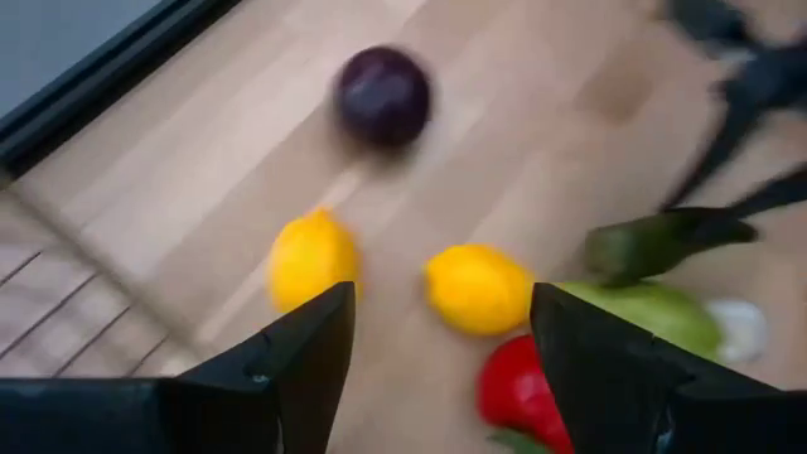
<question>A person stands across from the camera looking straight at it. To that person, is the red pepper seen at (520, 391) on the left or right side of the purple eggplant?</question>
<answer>left</answer>
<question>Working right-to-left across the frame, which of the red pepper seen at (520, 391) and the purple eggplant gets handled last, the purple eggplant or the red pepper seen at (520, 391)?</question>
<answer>the purple eggplant</answer>
